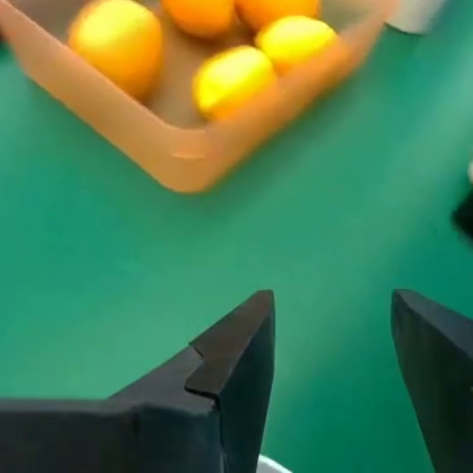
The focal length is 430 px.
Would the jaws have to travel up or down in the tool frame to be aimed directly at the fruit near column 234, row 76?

up

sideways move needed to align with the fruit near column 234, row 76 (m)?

0.050 m to the left

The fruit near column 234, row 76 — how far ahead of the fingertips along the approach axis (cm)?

21.1 cm

